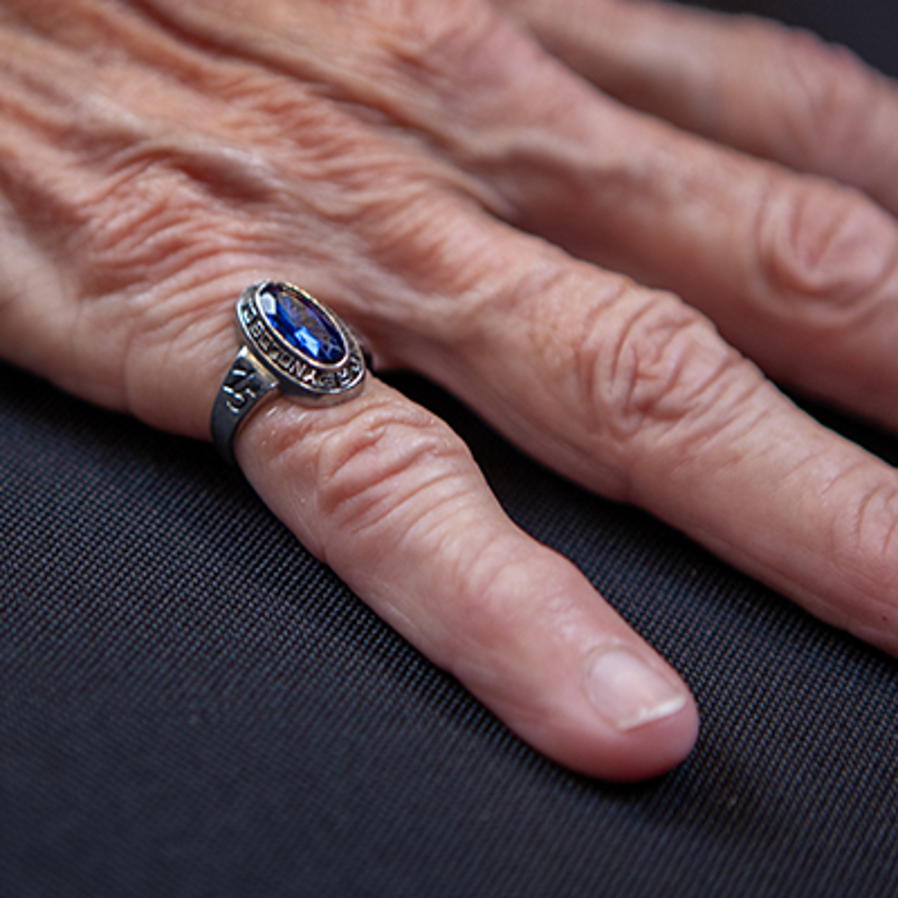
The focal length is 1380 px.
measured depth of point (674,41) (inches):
7
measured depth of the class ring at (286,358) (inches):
6
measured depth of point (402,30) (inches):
7
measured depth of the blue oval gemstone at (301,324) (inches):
6
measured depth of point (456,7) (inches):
7
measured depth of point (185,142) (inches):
6
